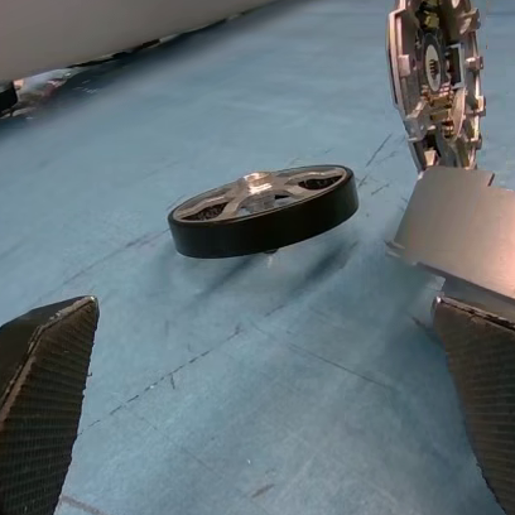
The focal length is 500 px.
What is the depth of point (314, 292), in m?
0.197
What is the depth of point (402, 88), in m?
0.148
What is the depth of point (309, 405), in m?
0.155
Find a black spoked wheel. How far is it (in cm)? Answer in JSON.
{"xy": [266, 211], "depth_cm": 18.0}
